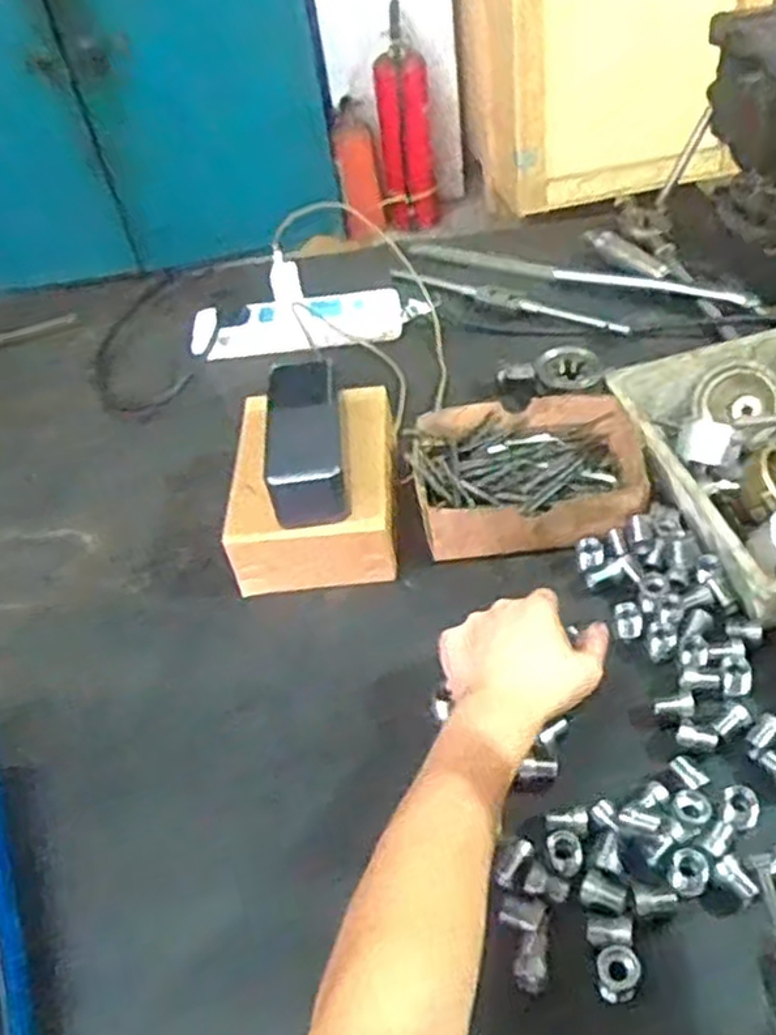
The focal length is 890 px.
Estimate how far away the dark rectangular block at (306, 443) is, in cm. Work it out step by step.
Opposite edges: (294, 362), (309, 527)
Actual size ≈ 12.1 cm
Size in pixels = √((309 − 294)² + (527 − 362)²) = 166 px
Depth = focal length × actual size ÷ size in pixels = 890 × 12.1 ÷ 166 = 64.9 cm
